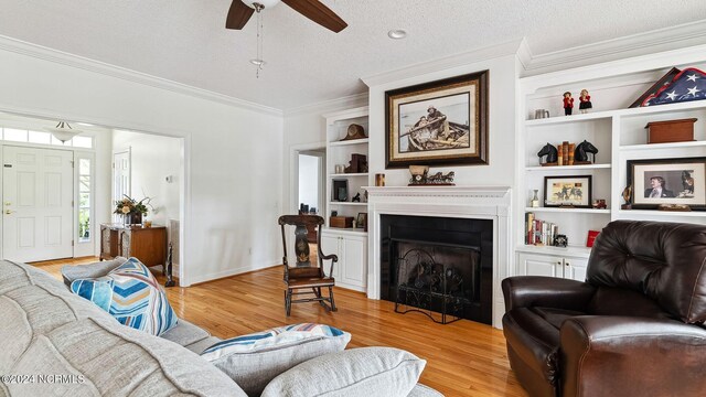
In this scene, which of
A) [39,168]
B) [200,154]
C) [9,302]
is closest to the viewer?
[9,302]

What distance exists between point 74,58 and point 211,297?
9.57ft

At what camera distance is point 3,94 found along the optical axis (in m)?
3.10

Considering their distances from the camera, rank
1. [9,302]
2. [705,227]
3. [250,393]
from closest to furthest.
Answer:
1. [250,393]
2. [9,302]
3. [705,227]

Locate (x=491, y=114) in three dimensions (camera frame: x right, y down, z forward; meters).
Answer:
(1.35, -0.82, 3.29)

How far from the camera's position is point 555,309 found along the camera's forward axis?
2.26 metres

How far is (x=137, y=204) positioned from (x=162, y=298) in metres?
4.56

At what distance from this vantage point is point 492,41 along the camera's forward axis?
3035 millimetres

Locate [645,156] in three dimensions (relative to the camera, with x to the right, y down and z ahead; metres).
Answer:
(2.63, -0.38, 3.02)

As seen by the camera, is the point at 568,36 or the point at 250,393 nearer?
the point at 250,393

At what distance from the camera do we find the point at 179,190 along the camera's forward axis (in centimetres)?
509

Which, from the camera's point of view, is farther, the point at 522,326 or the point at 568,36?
the point at 568,36

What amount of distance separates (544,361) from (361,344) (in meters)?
1.46

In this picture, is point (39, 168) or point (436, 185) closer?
point (436, 185)

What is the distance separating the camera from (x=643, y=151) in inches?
118

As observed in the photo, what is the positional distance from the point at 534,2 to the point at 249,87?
11.0 ft

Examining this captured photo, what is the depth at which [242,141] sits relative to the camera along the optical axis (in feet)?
17.1

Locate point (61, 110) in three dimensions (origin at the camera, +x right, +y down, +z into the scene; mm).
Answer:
(-2957, -889, 3412)

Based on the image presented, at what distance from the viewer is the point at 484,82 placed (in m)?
3.29

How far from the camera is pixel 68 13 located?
262cm

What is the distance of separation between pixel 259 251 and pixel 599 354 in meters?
4.82

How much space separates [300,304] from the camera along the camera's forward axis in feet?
12.5

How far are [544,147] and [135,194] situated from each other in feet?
20.8
